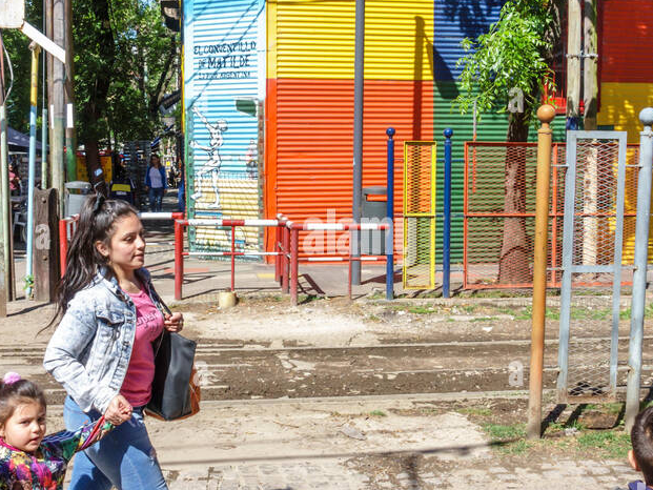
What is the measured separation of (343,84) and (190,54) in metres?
2.95

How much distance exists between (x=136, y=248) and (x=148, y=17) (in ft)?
135

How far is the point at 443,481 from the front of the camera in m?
5.97

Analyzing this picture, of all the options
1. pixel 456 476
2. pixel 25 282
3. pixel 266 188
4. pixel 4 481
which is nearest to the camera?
pixel 4 481

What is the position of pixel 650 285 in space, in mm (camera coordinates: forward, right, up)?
(13561, 4406, -551)

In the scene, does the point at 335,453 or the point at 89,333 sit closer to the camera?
the point at 89,333

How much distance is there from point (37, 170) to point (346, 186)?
11093mm

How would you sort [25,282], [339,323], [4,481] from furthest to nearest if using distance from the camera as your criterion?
[25,282] > [339,323] > [4,481]

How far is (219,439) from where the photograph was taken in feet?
23.0

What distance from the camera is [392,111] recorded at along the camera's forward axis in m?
18.1

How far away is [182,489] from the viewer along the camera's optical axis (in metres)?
5.86

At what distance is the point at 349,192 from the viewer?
1805 centimetres

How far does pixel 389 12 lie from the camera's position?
18052 millimetres

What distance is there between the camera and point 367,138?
59.4 ft

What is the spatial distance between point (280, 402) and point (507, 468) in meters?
2.40

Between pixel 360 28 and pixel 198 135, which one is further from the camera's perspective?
pixel 198 135

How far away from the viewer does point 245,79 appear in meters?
18.0

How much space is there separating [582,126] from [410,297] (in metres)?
3.67

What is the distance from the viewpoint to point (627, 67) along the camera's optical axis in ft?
60.4

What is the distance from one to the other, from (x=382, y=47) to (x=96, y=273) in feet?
48.0

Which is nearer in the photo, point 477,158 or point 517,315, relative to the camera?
point 517,315

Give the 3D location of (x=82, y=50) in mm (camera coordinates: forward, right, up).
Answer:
(25596, -6075, 4826)

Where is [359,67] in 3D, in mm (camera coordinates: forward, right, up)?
(14273, 463, 2484)
